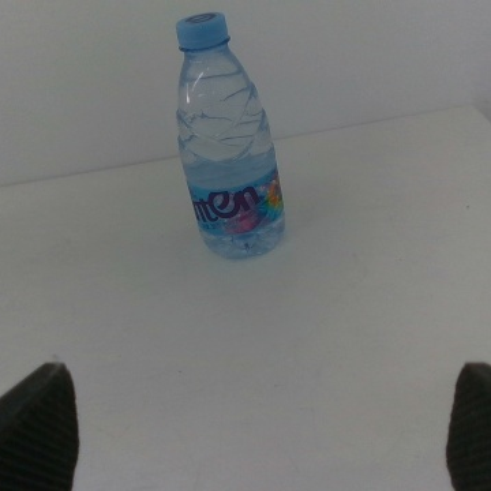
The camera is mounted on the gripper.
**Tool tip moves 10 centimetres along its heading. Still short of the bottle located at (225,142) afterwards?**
Yes

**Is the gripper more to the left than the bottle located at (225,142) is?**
No

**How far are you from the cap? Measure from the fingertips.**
30.8 centimetres

